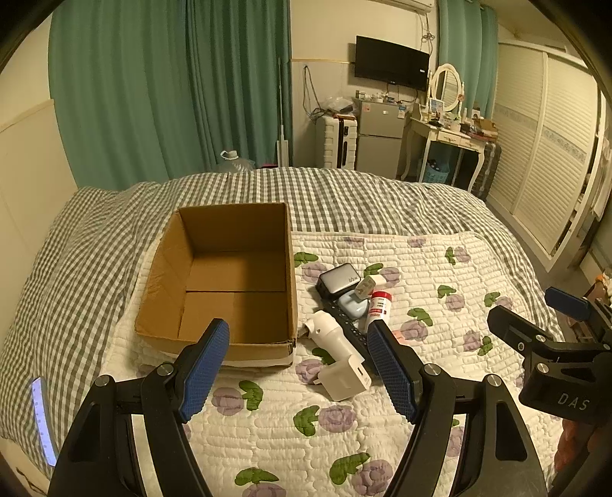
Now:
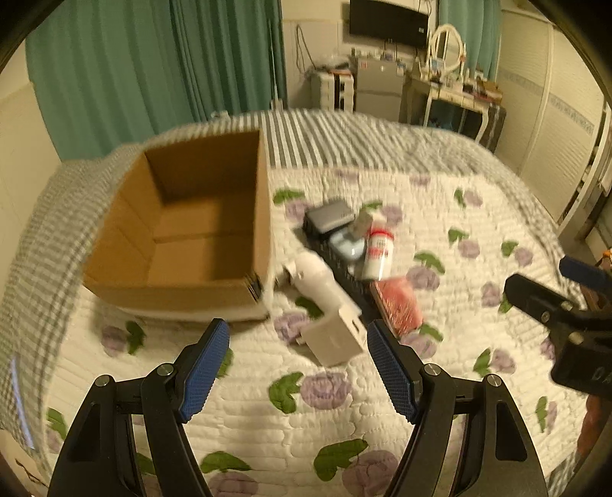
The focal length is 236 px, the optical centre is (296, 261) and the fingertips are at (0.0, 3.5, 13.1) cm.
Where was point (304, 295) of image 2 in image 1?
[320, 347]
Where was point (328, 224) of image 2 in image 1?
[338, 286]
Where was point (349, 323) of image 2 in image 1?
[355, 369]
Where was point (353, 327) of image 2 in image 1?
[358, 372]
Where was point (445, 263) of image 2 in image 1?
[433, 316]
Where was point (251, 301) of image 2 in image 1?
[285, 356]
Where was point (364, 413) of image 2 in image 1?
[366, 434]
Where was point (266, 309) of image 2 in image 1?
[292, 359]
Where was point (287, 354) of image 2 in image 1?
[306, 392]
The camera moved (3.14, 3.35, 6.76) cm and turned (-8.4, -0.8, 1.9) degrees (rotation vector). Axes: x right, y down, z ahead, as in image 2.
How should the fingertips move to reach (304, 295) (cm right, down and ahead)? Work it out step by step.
Match in image 1: (320, 347)
Lens distortion: too large to triangulate
Depth by eye ~ 26.1 cm
Right of the camera = (x - centre x) * depth / focal length = (304 - 296) * 26.1 / 236 = 0.9 cm
Down from the camera = (y - centre y) * depth / focal length = (295 - 261) * 26.1 / 236 = 3.8 cm
From the fingertips = (right, down, depth) - fingertips = (0.9, 3.8, 26.1) - (0.0, 3.5, 13.1) = (0.9, 0.3, 13.0) cm
Between the fingers? no
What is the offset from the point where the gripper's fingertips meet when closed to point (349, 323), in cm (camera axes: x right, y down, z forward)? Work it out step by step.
Match in image 1: (355, 369)
Lens distortion: too large to triangulate
Depth by eye ~ 20.4 cm
Right of the camera ~ 4.7 cm
Down from the camera ~ 5.6 cm
From the fingertips = (right, down, depth) - fingertips = (4.7, 5.6, 20.4) - (0.0, 3.5, 13.1) = (4.7, 2.1, 7.3) cm
Between the fingers? no
